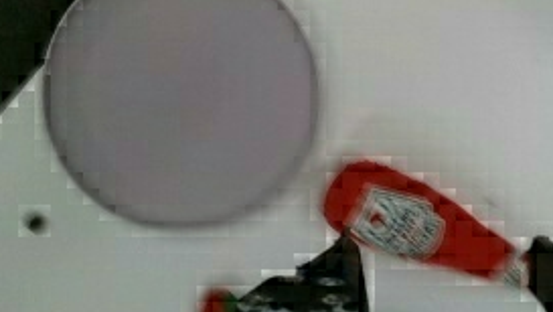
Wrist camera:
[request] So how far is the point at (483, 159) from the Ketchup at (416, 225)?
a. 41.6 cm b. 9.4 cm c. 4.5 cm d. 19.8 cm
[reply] b
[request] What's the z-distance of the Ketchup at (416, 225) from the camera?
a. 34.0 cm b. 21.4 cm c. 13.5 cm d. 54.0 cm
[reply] d
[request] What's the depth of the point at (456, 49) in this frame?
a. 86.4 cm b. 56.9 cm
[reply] b
